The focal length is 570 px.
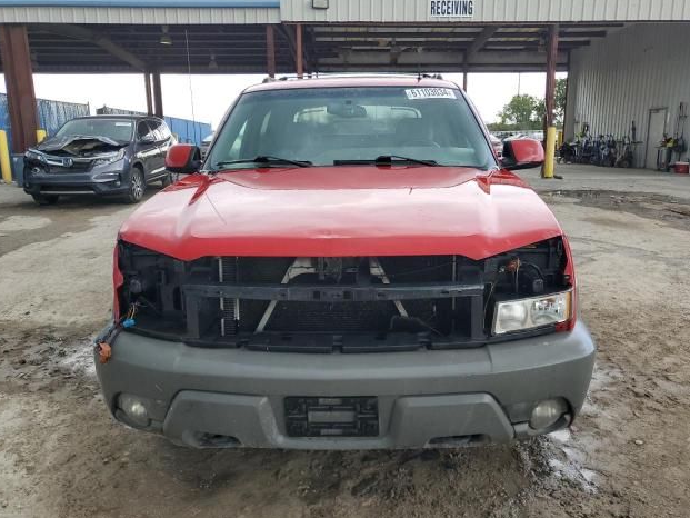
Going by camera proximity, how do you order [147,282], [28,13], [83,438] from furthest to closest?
[28,13], [83,438], [147,282]

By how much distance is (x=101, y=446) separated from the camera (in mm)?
2683

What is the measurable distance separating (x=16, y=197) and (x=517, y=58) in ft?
66.2

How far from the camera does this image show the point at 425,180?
264 centimetres

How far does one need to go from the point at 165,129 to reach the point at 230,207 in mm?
11317

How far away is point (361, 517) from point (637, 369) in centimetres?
217

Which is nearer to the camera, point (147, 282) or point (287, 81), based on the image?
point (147, 282)

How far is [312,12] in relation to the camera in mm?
14019

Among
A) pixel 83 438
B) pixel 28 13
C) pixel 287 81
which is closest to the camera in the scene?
pixel 83 438

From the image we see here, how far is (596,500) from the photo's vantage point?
7.38 ft

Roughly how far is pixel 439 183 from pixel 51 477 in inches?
83.9

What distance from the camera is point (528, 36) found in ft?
66.5

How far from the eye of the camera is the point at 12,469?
2497 mm

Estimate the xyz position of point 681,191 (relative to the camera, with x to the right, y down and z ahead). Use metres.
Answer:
(7.25, -1.45, 12.20)

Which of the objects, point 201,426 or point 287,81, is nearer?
point 201,426

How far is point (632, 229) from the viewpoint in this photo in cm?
792

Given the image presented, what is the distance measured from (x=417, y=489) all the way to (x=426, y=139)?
1.90 metres

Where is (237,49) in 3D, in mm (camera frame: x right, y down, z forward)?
(-4089, -7947, 21402)

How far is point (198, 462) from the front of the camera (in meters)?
2.56

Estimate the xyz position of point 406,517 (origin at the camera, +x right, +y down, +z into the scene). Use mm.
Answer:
(233, 986, 2163)

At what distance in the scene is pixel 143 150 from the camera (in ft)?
36.3

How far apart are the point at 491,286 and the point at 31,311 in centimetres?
408

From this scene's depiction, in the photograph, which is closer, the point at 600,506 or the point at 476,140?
the point at 600,506
